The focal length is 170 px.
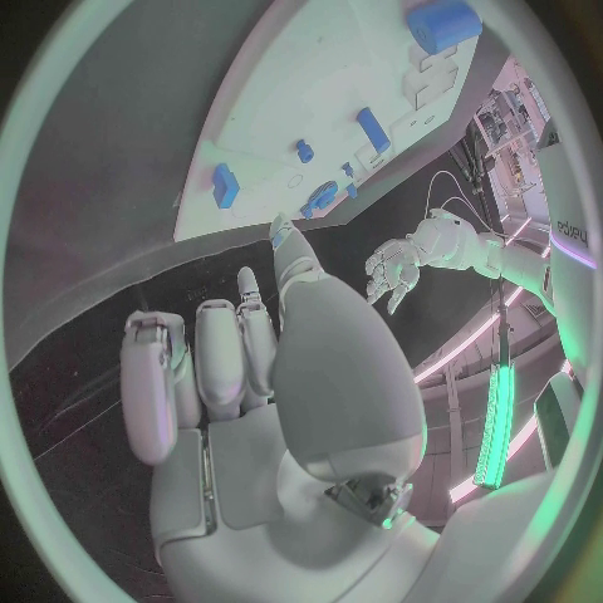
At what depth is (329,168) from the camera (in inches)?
8.93

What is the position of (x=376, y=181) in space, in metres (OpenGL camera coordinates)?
(0.229, 0.275, -0.413)

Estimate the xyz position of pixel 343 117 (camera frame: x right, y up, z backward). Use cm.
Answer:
(4.2, 13.2, -11.5)

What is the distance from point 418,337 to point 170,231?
1430 millimetres

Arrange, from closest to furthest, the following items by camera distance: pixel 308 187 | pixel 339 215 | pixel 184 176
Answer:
1. pixel 184 176
2. pixel 308 187
3. pixel 339 215

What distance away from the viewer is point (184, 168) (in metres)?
0.099

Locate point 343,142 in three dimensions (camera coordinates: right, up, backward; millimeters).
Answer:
(53, 143, -156)

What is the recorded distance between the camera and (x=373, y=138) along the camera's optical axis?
119 millimetres

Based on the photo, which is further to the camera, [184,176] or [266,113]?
[184,176]

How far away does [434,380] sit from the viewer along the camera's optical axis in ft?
7.464

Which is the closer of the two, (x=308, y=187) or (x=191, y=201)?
(x=191, y=201)

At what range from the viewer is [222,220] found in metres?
0.192

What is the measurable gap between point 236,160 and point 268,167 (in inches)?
1.63

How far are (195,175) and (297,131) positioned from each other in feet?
0.282

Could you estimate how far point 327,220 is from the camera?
54.5cm

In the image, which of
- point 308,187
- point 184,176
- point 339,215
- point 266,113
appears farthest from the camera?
point 339,215

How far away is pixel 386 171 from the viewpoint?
0.366 meters

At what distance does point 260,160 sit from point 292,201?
13.4cm

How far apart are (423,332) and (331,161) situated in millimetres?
1291

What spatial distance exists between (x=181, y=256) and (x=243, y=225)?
98 mm

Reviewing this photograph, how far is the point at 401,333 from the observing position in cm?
109.4

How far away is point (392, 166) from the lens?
352 mm
